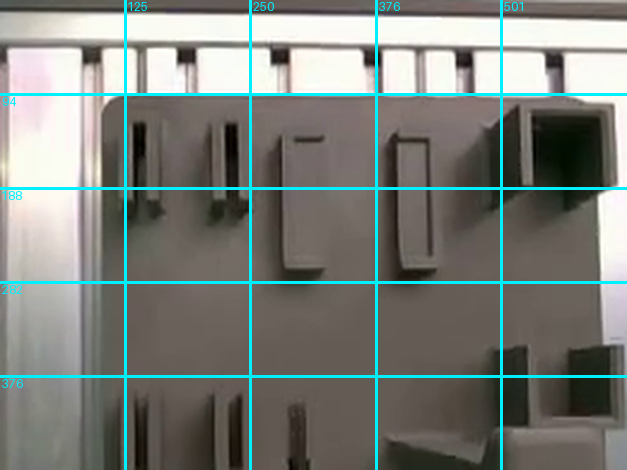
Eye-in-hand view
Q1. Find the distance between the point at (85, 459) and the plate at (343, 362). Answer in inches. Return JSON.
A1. {"result_in": 4.4}

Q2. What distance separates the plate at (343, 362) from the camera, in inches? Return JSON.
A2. {"result_in": 15.3}

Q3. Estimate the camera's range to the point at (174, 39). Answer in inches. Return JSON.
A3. {"result_in": 16.1}

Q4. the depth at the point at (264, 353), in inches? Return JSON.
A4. {"result_in": 15.2}

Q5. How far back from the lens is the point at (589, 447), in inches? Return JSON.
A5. {"result_in": 10.1}

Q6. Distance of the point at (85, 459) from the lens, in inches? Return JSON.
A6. {"result_in": 14.8}

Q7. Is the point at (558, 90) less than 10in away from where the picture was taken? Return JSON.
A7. {"result": false}

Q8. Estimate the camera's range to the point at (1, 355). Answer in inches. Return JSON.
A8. {"result_in": 14.9}

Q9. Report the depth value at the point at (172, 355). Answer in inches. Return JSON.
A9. {"result_in": 15.0}

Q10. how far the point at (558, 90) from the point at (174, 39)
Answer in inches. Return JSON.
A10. {"result_in": 6.6}

